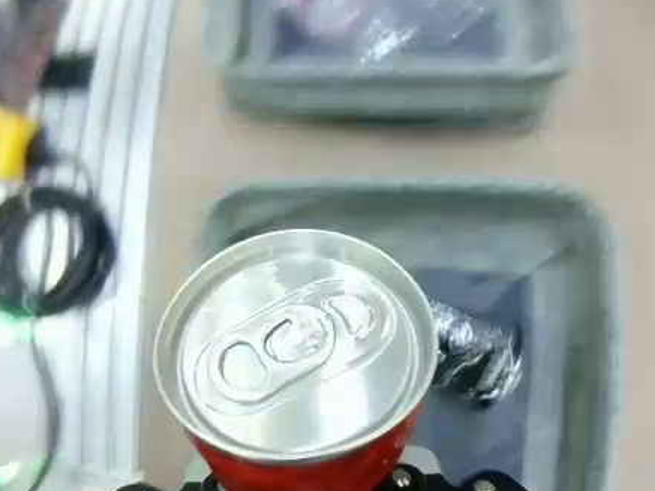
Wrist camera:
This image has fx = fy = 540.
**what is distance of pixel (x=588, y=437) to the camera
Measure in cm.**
27.4 centimeters

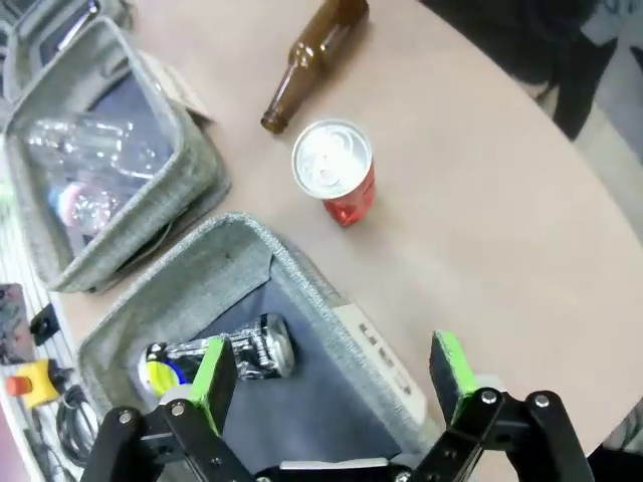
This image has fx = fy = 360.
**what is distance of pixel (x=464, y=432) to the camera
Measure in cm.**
8.0 centimeters

